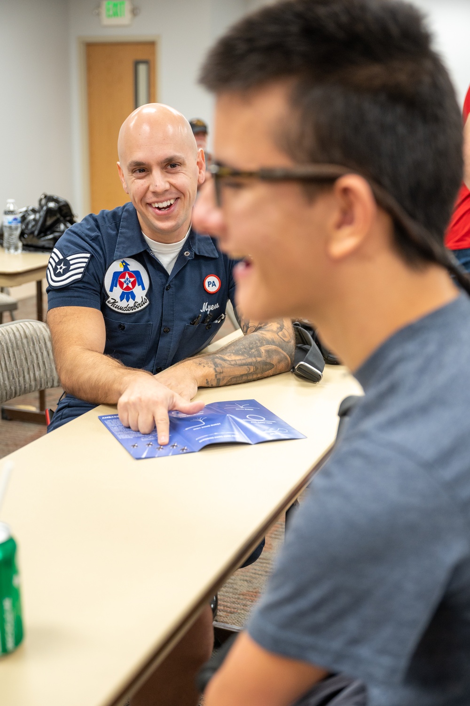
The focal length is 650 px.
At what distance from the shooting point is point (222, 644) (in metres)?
1.73

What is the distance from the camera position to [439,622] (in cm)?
55

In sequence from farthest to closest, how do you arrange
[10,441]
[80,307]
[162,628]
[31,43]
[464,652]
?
[31,43]
[10,441]
[80,307]
[162,628]
[464,652]

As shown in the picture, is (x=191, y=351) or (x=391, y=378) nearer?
(x=391, y=378)

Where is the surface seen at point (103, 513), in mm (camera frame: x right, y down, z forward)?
(-204, 249, 1008)

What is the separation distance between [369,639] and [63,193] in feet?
25.6

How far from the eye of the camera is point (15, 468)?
3.77 ft

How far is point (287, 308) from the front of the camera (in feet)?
2.15

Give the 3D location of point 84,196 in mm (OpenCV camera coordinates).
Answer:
(-1855, -1933, 7984)

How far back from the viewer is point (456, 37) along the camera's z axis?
673 centimetres

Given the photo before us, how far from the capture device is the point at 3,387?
1870 mm

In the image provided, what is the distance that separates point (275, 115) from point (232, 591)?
1.82 metres

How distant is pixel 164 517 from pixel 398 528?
0.58 meters

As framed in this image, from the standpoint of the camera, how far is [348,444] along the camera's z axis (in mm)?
540

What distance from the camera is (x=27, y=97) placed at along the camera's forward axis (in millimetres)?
6809

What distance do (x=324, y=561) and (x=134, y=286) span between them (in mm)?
1393

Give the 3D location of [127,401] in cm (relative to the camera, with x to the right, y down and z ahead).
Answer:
(-22, 10, 133)

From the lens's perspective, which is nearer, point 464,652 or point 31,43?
point 464,652

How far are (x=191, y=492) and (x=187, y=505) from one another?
42mm

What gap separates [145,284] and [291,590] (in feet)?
4.53

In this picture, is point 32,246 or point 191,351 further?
point 32,246

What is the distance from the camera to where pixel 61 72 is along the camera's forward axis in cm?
741

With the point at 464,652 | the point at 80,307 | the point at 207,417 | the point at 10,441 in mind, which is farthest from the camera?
the point at 10,441
